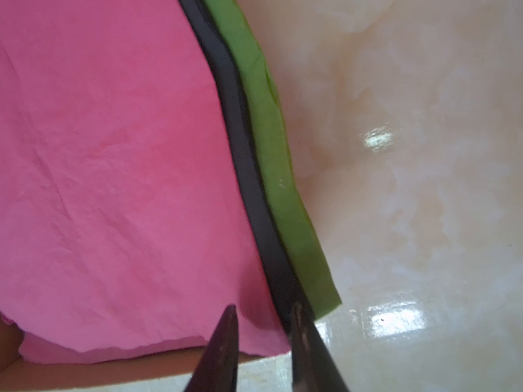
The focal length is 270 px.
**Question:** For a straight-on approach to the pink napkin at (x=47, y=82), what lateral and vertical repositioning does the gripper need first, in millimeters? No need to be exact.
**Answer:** Left by 96 millimetres, then up by 68 millimetres

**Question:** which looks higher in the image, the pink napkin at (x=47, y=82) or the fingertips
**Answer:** The pink napkin at (x=47, y=82)

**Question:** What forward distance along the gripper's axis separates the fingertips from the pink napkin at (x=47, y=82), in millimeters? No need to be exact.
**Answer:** 58 millimetres

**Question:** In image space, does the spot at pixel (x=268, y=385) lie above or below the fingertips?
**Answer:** Below

